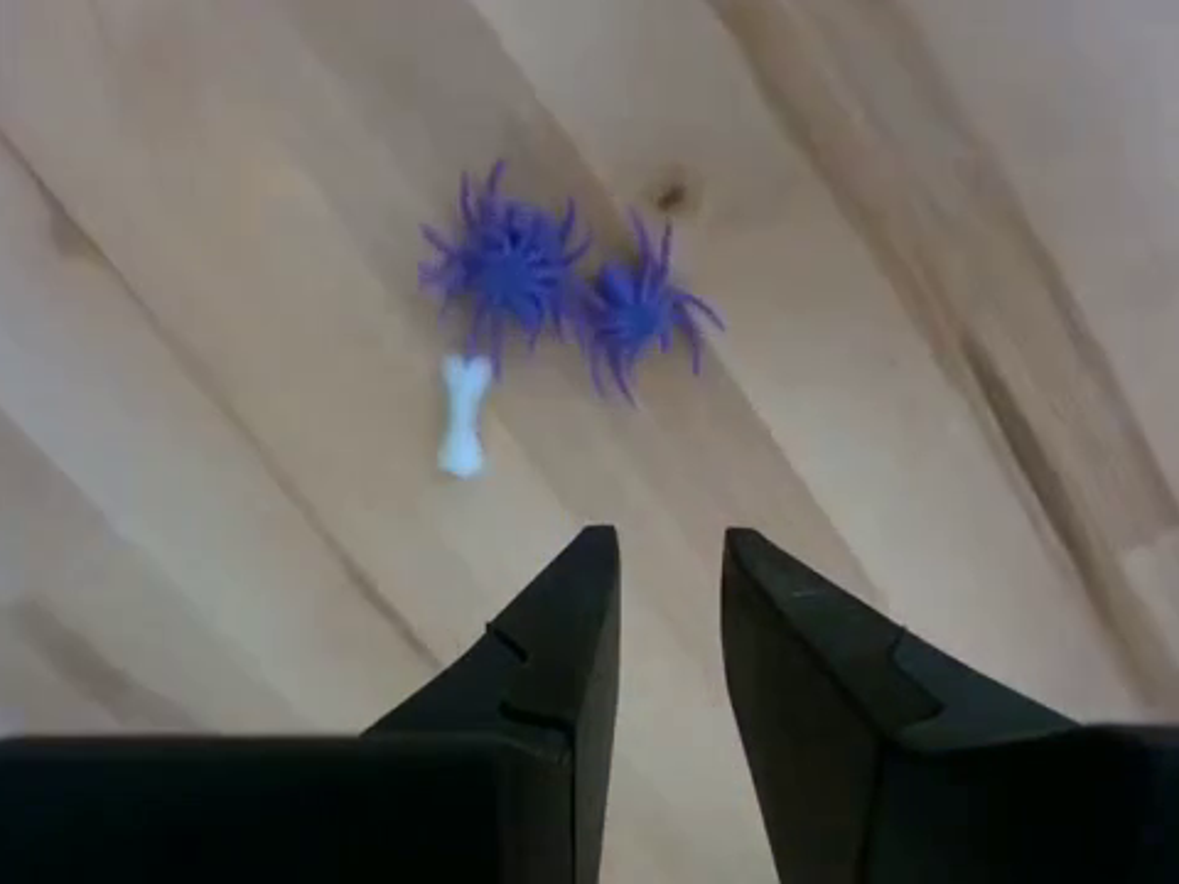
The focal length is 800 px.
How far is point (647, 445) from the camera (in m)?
0.160
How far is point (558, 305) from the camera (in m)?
0.150
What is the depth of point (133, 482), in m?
0.174
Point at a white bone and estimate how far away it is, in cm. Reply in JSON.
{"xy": [465, 411], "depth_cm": 15.8}
